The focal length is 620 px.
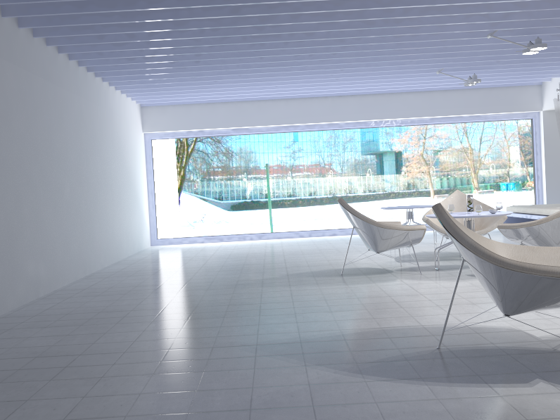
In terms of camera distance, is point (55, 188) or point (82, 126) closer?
point (55, 188)

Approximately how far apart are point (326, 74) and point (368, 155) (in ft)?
13.8

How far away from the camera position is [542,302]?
2.84 m

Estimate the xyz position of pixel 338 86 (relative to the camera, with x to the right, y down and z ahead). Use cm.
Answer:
(96, -200, 1017)

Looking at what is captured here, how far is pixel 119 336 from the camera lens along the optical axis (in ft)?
12.9

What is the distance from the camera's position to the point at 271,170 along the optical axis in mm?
12700

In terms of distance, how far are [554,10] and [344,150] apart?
6582mm

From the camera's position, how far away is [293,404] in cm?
253

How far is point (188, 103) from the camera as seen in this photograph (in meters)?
10.8

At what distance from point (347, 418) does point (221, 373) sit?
33.8 inches

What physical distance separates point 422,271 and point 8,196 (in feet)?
12.6

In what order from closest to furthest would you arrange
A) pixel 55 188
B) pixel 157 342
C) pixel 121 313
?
pixel 157 342
pixel 121 313
pixel 55 188

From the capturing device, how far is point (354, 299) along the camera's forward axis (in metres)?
4.80

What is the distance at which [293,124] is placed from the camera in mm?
10903

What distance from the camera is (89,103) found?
771 centimetres

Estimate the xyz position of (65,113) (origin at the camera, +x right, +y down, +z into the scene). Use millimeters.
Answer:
(-2335, -1051, 6770)

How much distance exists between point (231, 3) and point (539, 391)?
3.95m

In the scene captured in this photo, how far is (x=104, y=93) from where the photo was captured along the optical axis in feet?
27.7

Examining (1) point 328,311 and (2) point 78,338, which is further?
(1) point 328,311

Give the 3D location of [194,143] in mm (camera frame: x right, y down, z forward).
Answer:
(-1737, -1344, 12655)

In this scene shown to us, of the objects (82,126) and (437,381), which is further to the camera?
(82,126)

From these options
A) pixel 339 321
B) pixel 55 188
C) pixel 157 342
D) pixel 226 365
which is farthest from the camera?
pixel 55 188

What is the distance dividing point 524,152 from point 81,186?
362 inches
